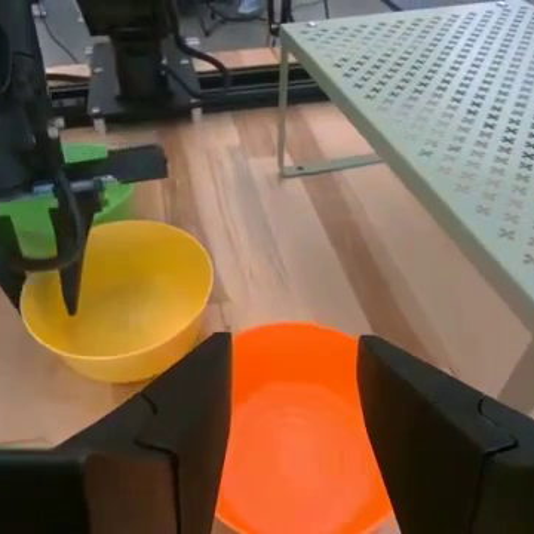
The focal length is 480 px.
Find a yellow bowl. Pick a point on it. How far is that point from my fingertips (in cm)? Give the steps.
Where the fingertips would meet: at (300, 352), depth ~ 10.9 cm
Yellow bowl: at (134, 328), depth ~ 33.4 cm
Ahead = object depth - fingertip depth = 33.4 - 10.9 = 22.5 cm
Right of the fingertips ~ -9.3 cm
Down from the fingertips ~ 2.2 cm
Straight-line distance = sqrt(ahead**2 + right**2 + down**2) = sqrt(22.5**2 + (-9.3)**2 + 2.2**2) = 24.4 cm
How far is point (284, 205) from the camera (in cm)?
43.4
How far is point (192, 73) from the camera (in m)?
0.58
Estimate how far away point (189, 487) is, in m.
0.07
